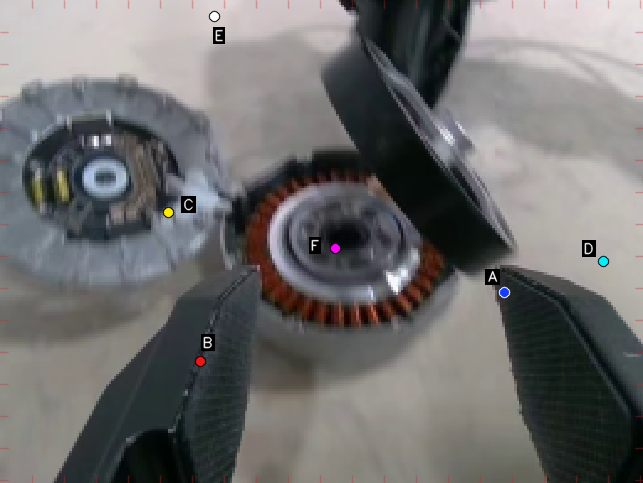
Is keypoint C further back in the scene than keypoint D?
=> Nope
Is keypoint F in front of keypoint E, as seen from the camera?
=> Yep
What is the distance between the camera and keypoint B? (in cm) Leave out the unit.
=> 6.9
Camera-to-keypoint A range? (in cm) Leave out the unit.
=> 10.5
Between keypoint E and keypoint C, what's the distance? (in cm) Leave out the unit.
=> 20.3
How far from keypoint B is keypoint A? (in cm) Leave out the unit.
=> 6.8
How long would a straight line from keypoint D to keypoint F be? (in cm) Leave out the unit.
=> 11.4
